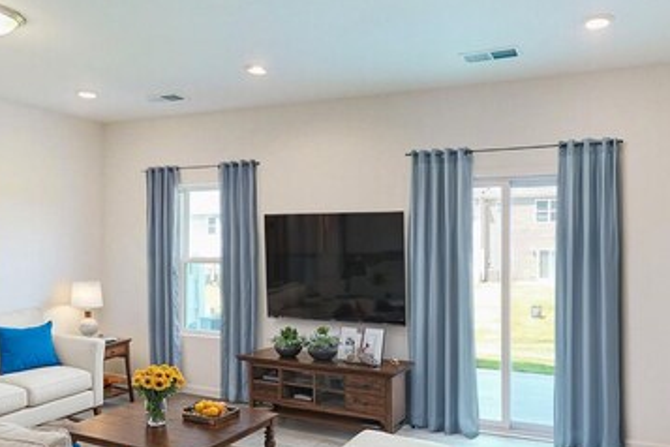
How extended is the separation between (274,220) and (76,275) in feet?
7.51

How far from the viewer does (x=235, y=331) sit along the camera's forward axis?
547cm

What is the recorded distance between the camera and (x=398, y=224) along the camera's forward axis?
4694 mm

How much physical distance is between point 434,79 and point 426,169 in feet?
2.31

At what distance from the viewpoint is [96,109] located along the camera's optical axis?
19.0 feet

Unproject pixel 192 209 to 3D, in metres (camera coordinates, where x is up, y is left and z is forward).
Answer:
(0.13, 1.42, 6.04)

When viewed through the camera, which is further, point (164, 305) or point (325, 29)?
point (164, 305)

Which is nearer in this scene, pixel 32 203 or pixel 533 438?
pixel 533 438

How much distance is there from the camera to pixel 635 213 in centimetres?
386

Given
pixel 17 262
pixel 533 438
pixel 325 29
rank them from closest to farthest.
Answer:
1. pixel 325 29
2. pixel 533 438
3. pixel 17 262

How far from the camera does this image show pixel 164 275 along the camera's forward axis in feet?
19.4

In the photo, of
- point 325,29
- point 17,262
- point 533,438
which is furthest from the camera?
point 17,262

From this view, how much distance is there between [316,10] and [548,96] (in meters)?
1.97

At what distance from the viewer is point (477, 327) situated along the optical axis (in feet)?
14.8

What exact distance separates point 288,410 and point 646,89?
371 centimetres

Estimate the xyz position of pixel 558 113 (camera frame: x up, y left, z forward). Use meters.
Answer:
(0.82, -1.68, 4.13)

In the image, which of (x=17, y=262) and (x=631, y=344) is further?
(x=17, y=262)

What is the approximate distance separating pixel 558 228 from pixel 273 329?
275 centimetres

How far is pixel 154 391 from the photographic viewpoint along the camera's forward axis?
356 centimetres

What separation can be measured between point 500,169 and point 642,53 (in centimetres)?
127

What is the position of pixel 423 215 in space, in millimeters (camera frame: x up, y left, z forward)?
(65, -727, 4560)

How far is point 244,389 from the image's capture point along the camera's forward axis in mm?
5379

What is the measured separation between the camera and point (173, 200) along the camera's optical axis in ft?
19.5
